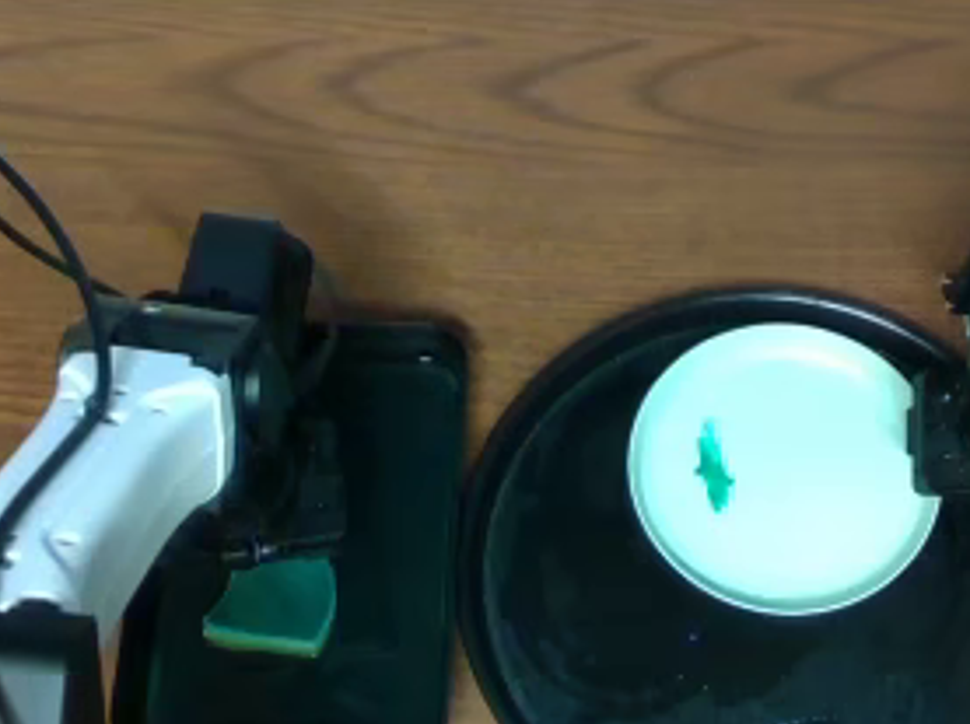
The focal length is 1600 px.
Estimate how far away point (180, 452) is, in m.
0.601
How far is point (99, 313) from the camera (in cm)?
65.8
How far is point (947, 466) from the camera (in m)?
0.848
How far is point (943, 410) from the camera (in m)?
0.850
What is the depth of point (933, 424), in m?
0.848
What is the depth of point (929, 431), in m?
0.847
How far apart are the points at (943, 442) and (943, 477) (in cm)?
1.9
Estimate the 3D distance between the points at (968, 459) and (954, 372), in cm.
4.7
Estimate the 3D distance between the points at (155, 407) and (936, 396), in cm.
43.5
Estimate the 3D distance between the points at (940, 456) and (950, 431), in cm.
1.5
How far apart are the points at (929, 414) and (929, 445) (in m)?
0.017
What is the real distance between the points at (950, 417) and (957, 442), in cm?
1.4
